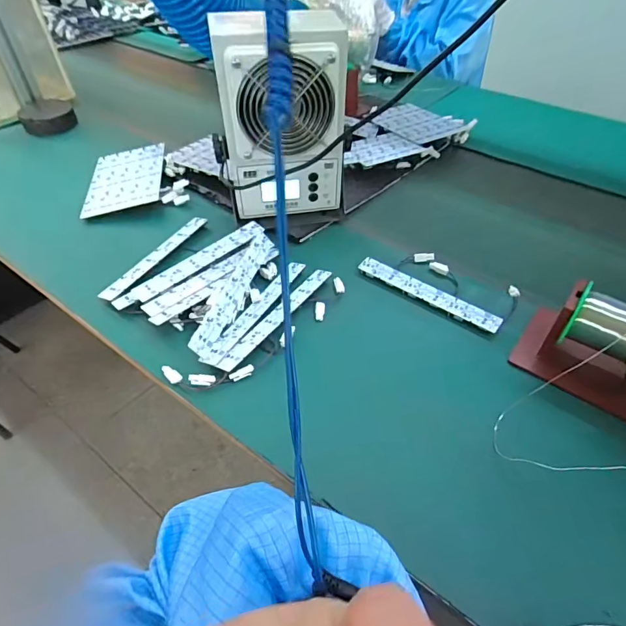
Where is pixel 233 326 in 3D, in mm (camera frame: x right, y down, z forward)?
(-92, 17, 507)

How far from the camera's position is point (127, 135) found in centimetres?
94.7

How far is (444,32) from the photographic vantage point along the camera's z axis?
122.6cm

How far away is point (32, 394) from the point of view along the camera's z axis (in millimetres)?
1462

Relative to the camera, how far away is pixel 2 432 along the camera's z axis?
1249 millimetres

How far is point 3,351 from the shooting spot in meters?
1.51

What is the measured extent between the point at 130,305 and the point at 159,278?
0.153ft

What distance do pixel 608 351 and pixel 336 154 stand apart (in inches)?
16.08

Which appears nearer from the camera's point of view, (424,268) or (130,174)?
(424,268)

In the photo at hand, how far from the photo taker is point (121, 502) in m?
1.14

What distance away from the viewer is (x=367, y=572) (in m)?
0.18

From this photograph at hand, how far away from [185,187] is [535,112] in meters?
0.90

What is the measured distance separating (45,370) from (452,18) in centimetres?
166.0

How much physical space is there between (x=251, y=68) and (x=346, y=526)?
475mm

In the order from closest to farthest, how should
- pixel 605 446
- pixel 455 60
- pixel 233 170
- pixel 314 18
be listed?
pixel 605 446 → pixel 314 18 → pixel 233 170 → pixel 455 60

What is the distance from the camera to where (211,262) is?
1.876 feet

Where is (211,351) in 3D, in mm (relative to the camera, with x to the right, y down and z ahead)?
(-110, 43, 475)

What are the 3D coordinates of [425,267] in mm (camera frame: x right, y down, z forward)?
(154, -62, 584)

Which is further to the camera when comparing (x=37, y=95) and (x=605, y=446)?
(x=37, y=95)

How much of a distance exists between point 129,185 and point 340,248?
0.36 meters

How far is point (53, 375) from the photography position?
1.49 m

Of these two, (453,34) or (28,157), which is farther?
(453,34)

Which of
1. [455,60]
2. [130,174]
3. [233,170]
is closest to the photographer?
[233,170]
